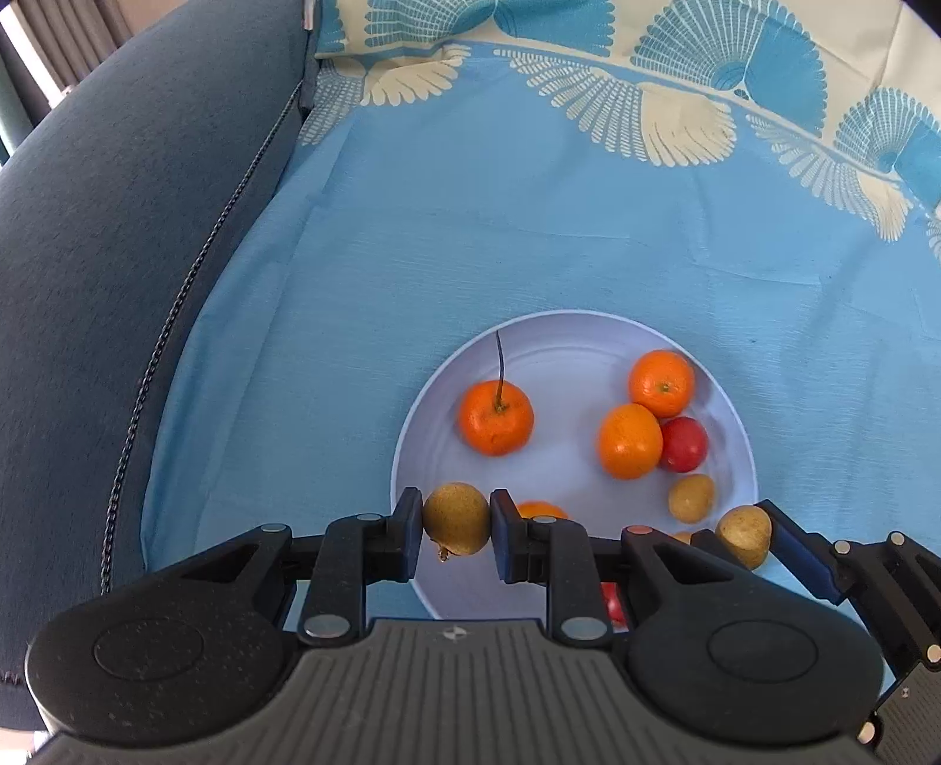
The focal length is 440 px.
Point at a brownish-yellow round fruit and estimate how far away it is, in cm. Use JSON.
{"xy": [456, 518], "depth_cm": 12.6}
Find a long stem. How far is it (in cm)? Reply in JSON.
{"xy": [502, 369], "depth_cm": 23.0}
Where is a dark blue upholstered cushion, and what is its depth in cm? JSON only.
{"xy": [118, 235], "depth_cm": 17.3}
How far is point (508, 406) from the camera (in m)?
0.206
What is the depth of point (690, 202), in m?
0.294
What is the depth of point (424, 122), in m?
0.311
